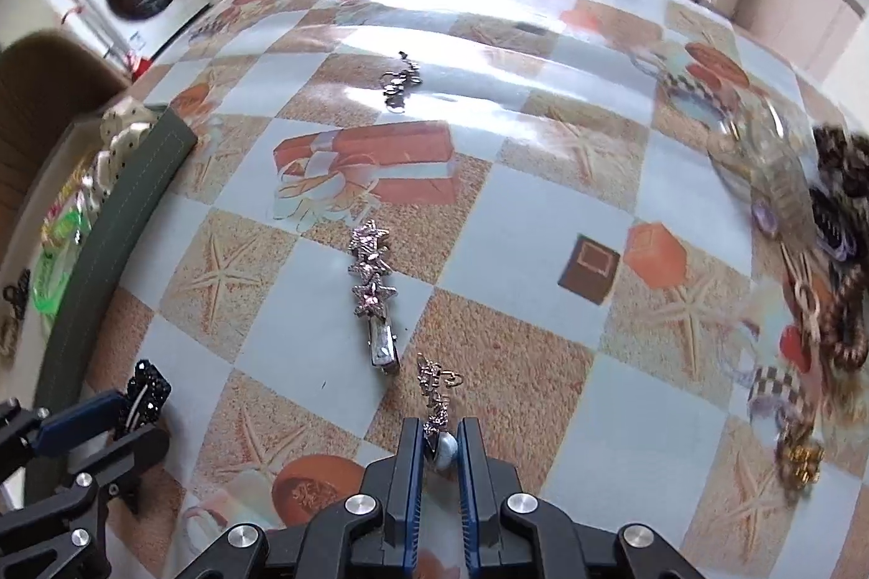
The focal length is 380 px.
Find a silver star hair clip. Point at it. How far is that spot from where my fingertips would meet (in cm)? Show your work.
Where the fingertips would meet: at (440, 440), depth ≈ 12.9 cm
Silver star hair clip: at (369, 248), depth ≈ 14.6 cm
Forward = object depth - fingertip depth = 14.6 - 12.9 = 1.7 cm
Right of the fingertips ≈ -2.8 cm
Down from the fingertips ≈ -7.1 cm
Total distance = sqrt(forward^2 + right^2 + down^2) = sqrt(1.7^2 + (-2.8)^2 + (-7.1)^2) = 7.8 cm
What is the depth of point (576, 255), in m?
0.144
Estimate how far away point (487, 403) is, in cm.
13.5
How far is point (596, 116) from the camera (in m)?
0.160
